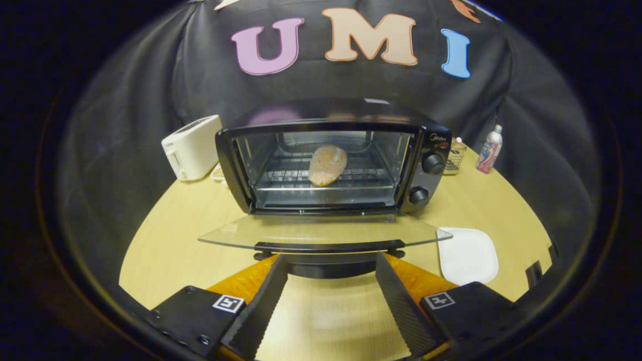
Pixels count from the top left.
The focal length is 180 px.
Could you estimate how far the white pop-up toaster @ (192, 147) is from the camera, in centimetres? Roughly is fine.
40 centimetres
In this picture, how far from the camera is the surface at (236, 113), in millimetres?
704 millimetres
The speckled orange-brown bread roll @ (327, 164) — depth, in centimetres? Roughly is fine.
27 centimetres
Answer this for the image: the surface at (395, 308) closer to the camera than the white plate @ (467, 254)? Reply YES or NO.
YES
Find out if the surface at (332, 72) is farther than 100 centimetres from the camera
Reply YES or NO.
NO
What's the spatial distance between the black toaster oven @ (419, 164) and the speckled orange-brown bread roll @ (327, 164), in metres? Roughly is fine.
0.14 metres
